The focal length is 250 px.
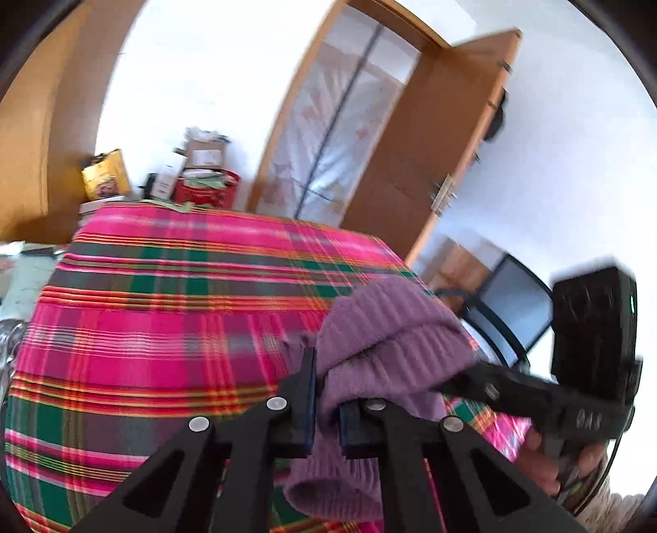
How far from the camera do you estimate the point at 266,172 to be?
4.230 ft

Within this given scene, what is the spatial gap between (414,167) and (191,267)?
48.44 inches

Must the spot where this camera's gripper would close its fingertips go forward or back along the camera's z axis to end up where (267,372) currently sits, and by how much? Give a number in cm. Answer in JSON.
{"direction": "forward", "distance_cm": 12.3}

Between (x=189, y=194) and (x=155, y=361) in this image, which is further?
(x=189, y=194)

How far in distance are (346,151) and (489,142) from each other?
1017 millimetres

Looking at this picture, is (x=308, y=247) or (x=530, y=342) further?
(x=530, y=342)

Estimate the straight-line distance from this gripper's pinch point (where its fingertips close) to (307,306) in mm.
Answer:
238

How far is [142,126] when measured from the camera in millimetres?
797

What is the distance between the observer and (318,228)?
629 mm

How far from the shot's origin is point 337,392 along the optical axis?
0.085 metres

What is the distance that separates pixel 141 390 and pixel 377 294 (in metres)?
0.224

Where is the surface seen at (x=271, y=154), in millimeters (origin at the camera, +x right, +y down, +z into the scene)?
(-301, -732, 1224)

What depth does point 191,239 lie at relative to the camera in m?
0.386

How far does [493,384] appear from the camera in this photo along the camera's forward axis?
8.8cm

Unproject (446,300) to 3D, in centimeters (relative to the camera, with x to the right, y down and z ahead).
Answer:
(67.2, 7.3, 130.0)

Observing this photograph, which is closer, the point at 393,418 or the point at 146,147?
the point at 393,418

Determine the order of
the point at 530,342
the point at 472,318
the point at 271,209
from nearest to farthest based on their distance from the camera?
1. the point at 530,342
2. the point at 472,318
3. the point at 271,209

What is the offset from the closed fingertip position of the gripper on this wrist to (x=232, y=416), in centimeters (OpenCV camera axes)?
(-8.6, 8.5, 6.8)

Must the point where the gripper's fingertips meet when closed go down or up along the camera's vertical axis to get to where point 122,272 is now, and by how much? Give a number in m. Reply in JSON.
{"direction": "up", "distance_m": 0.056}

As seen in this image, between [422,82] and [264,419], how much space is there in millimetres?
1866

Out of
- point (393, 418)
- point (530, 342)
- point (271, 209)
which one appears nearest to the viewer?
point (393, 418)

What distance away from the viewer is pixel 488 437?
271 millimetres

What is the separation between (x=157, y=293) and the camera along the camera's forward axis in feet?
0.874

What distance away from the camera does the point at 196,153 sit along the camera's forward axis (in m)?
0.940

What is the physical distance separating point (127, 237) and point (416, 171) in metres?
1.258

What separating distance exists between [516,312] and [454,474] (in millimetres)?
1266

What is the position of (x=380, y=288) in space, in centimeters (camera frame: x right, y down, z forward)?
(2.5, 0.0, 11.5)
